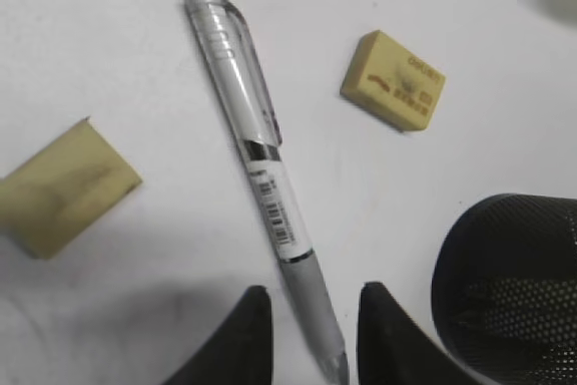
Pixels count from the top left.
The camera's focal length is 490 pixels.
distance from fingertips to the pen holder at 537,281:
71 mm
